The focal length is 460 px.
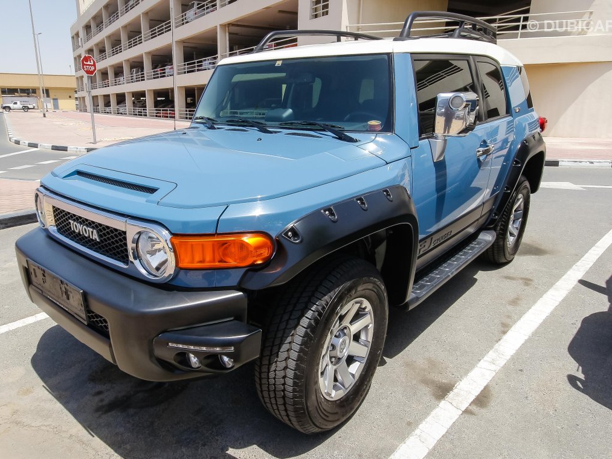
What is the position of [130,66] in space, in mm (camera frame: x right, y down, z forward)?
(-18376, -17129, 47515)

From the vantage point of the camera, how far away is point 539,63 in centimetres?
1699

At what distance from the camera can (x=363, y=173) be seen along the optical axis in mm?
2304

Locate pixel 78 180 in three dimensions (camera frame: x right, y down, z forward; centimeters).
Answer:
(-121, -26, 240)

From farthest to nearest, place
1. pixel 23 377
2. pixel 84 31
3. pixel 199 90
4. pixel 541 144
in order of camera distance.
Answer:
pixel 84 31, pixel 199 90, pixel 541 144, pixel 23 377

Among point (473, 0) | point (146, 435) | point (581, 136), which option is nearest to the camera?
point (146, 435)

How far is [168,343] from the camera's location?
5.90 feet

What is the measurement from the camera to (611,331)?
3402mm

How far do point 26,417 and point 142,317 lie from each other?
1.23 metres

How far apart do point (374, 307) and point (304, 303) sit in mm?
559

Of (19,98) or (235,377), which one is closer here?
(235,377)

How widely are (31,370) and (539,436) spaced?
9.63ft

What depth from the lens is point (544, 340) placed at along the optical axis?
329 centimetres

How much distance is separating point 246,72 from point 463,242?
7.30 ft

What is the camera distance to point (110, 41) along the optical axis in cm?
5086

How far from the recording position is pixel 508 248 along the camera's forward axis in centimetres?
453

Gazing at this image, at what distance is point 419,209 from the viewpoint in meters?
2.74

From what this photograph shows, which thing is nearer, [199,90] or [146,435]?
[146,435]

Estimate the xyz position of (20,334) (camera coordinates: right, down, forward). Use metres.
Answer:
(-2.05, 0.75, 3.22)

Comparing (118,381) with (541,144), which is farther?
(541,144)

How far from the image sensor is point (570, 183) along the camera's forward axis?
8.97 meters

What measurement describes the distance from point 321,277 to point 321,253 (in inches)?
5.5

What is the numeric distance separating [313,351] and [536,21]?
19.8 meters
